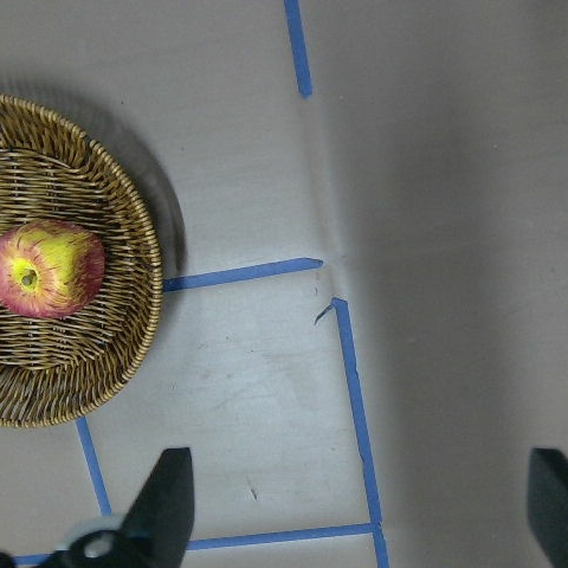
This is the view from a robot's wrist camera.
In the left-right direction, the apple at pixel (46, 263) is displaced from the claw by 0.189 m left.
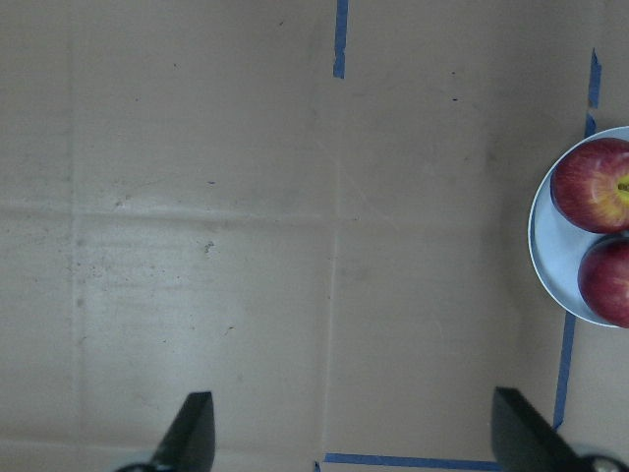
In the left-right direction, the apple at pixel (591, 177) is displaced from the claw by 0.200 m right.
